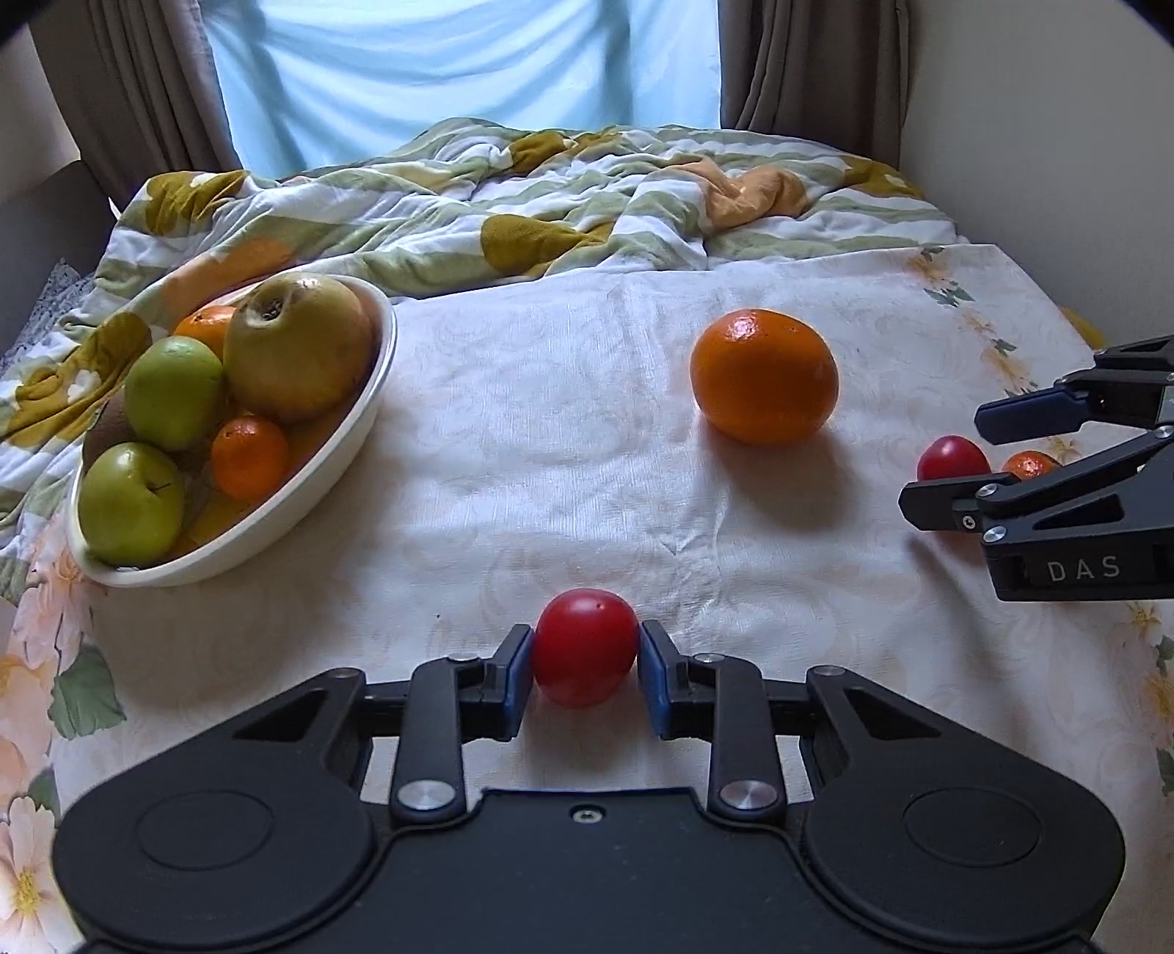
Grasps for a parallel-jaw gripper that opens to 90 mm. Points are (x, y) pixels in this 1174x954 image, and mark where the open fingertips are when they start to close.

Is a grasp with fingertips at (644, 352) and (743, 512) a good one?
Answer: No

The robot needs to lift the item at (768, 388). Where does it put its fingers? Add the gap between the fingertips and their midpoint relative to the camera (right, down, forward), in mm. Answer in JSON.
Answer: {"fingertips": [[663, 378], [856, 426]], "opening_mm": 80, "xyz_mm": [68, -44, 204]}

